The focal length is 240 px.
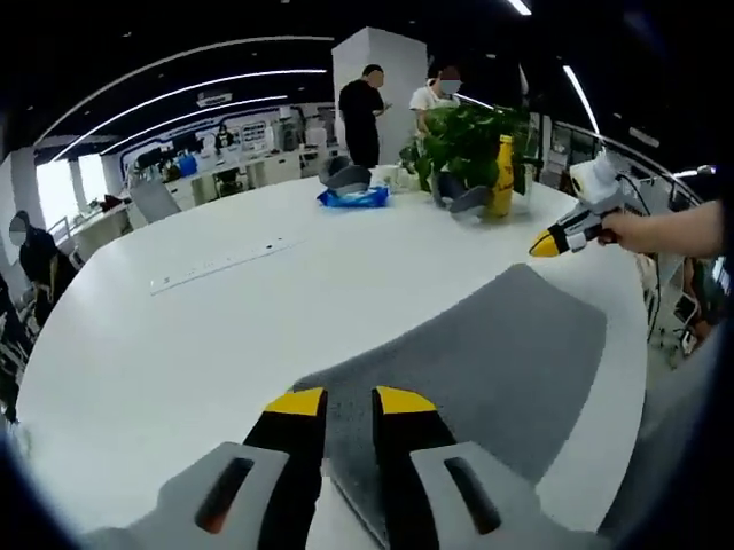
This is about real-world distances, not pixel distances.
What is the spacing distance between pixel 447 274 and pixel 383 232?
0.546ft

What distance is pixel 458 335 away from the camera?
0.223 m

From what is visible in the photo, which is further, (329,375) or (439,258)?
(439,258)

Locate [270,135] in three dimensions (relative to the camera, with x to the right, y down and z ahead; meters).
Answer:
(-1.317, -2.137, 3.003)

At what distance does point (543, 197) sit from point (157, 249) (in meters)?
1.421

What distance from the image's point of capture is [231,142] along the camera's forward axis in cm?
453.1

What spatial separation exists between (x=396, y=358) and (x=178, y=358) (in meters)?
0.230

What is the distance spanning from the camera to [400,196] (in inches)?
26.00

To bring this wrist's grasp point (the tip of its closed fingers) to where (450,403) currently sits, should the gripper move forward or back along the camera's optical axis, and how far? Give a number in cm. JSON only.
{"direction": "forward", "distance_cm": 3.8}

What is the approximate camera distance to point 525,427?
132mm

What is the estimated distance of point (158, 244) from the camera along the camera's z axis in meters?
0.479

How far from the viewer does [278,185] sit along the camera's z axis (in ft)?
2.893

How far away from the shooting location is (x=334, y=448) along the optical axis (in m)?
0.130

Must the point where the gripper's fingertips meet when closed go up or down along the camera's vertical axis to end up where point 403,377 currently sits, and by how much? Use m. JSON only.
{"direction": "down", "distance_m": 0.030}

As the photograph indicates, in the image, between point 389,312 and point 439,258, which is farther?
point 439,258

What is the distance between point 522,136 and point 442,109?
246mm

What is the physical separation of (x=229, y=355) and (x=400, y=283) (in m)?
0.220

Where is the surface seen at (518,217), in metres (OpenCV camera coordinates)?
(0.443, -0.169, 0.546)

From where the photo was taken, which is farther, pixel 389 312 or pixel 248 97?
pixel 248 97

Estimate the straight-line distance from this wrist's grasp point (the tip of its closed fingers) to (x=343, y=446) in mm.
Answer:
59

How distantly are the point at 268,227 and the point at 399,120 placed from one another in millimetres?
3199

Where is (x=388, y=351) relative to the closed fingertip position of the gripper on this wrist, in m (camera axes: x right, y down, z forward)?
(0.029, 0.013, 0.081)

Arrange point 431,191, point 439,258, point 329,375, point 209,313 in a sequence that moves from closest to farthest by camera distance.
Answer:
point 329,375 < point 209,313 < point 439,258 < point 431,191

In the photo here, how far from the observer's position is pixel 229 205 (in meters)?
0.692

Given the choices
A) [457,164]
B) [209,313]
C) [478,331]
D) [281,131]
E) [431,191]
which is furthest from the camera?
[281,131]

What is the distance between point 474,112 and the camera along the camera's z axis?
17.42 inches

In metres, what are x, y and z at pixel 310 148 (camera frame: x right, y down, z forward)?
(-0.580, -1.574, 2.594)
